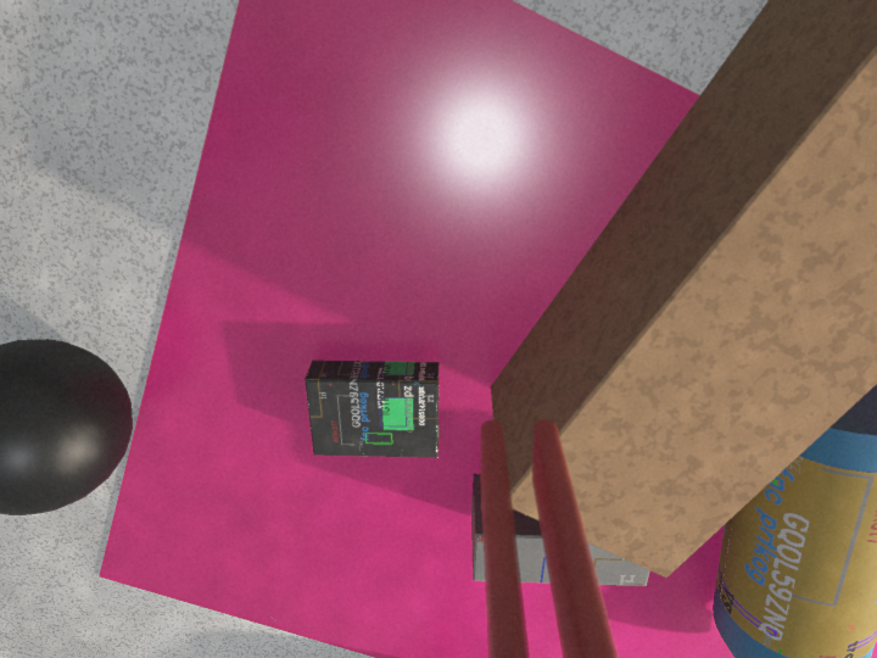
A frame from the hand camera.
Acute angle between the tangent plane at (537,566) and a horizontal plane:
0 degrees
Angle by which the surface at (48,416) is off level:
57 degrees
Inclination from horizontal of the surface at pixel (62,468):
48 degrees
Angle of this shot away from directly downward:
28 degrees
